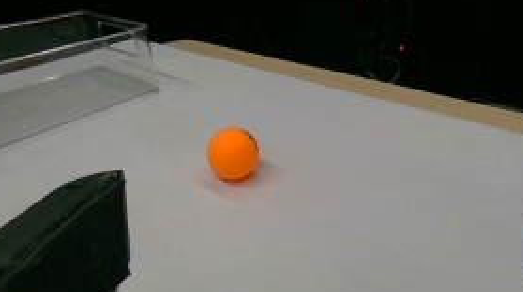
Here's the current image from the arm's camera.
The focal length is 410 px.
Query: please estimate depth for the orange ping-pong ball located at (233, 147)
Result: 30.1 cm
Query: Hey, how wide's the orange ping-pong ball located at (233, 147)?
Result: 3.8 cm
